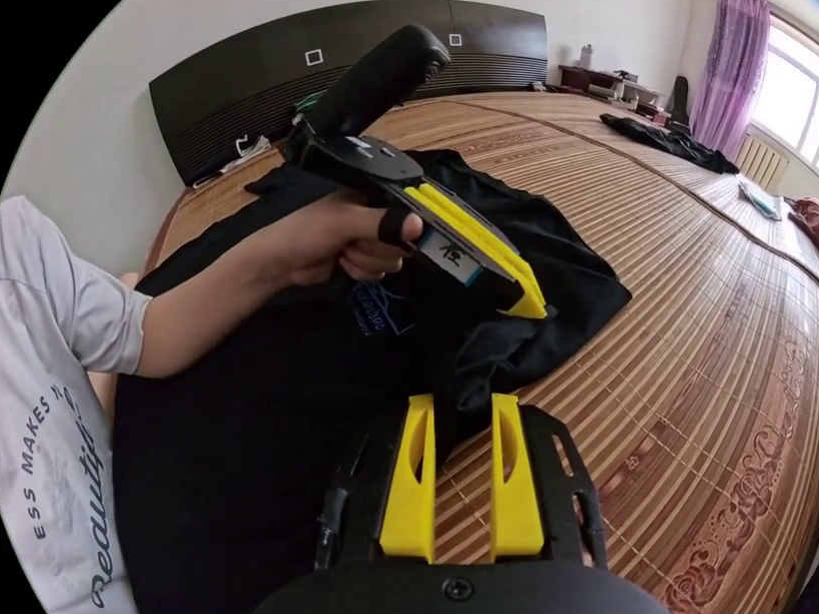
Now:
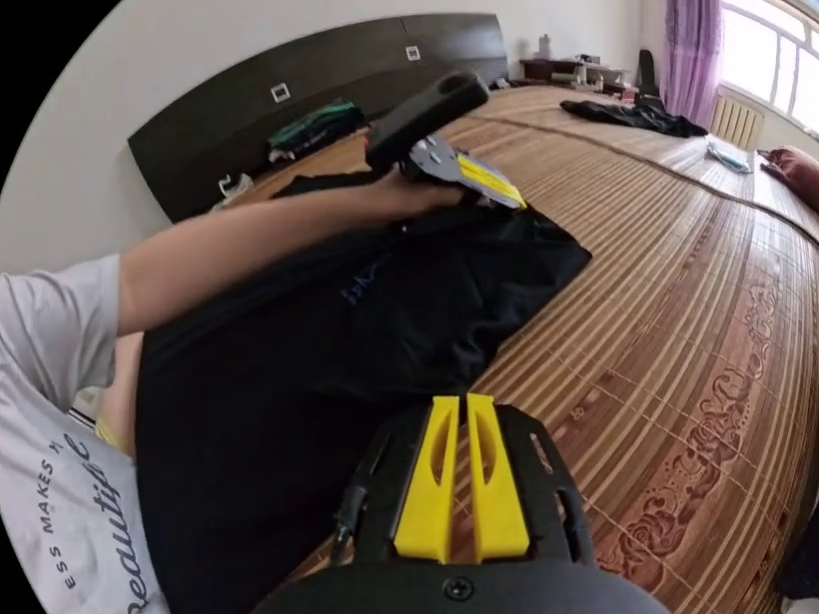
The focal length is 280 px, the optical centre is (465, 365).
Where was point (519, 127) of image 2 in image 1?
[563, 132]
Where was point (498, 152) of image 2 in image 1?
[544, 154]
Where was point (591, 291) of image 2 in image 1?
[647, 326]
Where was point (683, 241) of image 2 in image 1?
[725, 286]
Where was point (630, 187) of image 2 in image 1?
[675, 217]
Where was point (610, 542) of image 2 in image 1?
[658, 593]
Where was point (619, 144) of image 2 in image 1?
[662, 169]
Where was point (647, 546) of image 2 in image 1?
[690, 597]
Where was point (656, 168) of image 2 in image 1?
[697, 201]
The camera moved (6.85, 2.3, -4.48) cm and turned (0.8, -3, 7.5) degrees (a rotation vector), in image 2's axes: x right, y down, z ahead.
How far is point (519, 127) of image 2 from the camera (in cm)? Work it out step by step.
Match in image 1: (563, 132)
Lens distortion: too large to triangulate
Depth by eye ≈ 75.4 cm
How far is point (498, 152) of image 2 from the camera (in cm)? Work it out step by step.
Match in image 1: (544, 154)
Lens distortion: too large to triangulate
Depth by eye ≈ 63.2 cm
